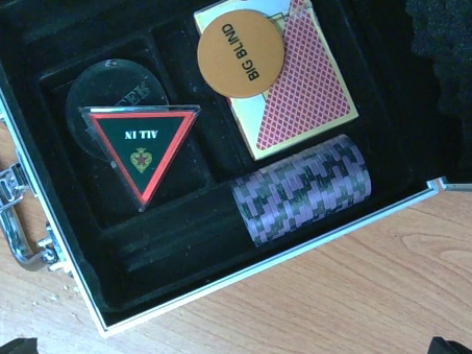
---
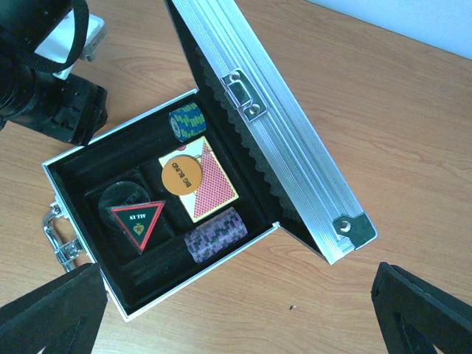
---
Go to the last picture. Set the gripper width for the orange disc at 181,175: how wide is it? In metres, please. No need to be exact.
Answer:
Best guess: 0.05 m.
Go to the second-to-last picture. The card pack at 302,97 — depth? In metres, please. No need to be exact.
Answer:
0.23 m.
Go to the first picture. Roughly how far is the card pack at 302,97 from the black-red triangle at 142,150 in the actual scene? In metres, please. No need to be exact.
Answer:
I'd say 0.10 m.
